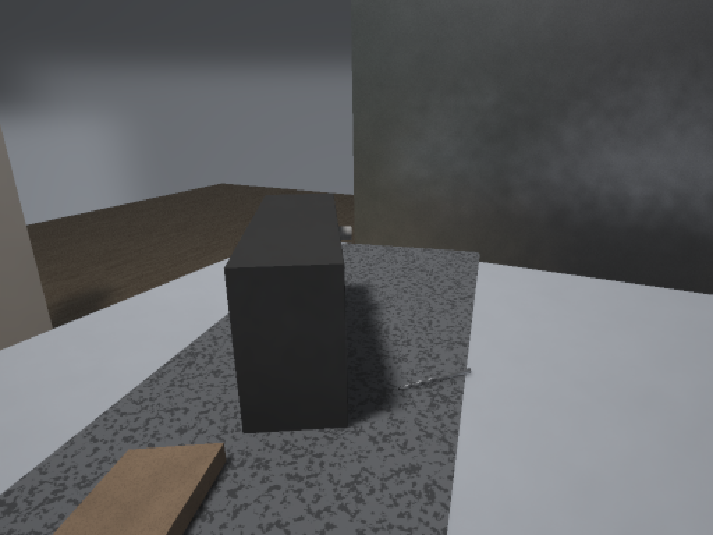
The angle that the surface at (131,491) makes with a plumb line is 78 degrees.
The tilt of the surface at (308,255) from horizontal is 0 degrees.
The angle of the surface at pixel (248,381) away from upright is 0 degrees.
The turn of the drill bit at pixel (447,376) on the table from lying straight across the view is 22 degrees.
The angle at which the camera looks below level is 20 degrees.
